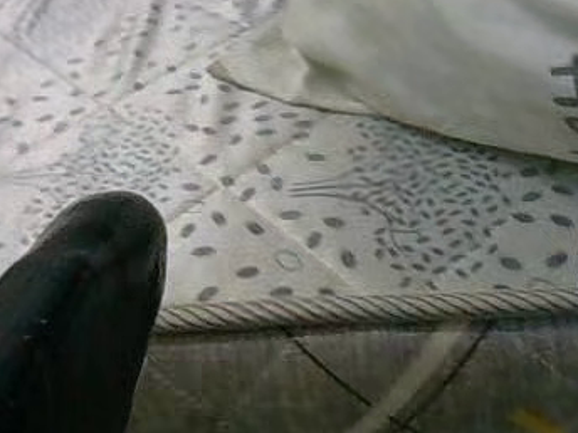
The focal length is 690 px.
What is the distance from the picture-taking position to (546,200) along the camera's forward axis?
270 mm

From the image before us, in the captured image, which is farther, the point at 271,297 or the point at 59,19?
the point at 59,19

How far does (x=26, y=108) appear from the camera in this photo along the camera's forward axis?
382 millimetres

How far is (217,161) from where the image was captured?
32.0cm

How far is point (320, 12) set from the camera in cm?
30.9

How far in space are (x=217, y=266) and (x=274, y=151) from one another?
0.070 m

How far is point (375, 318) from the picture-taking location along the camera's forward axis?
0.247m

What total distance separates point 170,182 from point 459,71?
0.137 m

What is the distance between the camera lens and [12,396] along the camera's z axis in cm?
6.3

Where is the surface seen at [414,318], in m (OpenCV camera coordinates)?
(0.045, 0.037, 0.245)

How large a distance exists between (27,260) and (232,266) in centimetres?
19.3

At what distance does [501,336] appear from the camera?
24.0 cm

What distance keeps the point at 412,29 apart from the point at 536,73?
5.7cm

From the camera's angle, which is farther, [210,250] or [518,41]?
[210,250]

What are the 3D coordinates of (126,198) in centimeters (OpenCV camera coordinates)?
(-2.3, -0.3, 9.9)

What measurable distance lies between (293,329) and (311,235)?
0.042 meters

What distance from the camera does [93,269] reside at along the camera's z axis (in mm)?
78

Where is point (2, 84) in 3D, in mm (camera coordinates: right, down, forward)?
(-164, -76, 404)

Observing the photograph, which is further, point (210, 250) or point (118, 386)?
point (210, 250)

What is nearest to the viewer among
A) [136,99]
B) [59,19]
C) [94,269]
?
[94,269]

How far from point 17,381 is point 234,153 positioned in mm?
262

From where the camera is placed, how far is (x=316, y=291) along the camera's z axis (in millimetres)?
258

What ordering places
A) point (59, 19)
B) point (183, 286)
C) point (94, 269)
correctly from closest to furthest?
1. point (94, 269)
2. point (183, 286)
3. point (59, 19)
